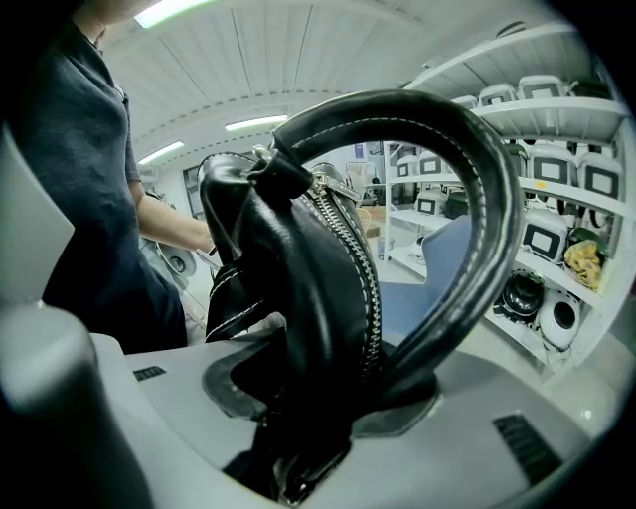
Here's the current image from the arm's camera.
**Question:** Which is closer: the spot at (422, 232), the spot at (315, 311)?
**Answer:** the spot at (315, 311)

**Question:** How far off is the spot at (256, 201) from the spot at (315, 311)?
**Answer:** 6.2cm

**Question:** Let me check the distance from the spot at (422, 232) to the spot at (280, 246).
**Answer:** 216.6cm

**Question:** Give me the depth of the spot at (280, 246).
**Answer:** 6.9cm

**Question:** Give the depth of the spot at (256, 201) relative to the camera.
**Answer:** 7.3cm

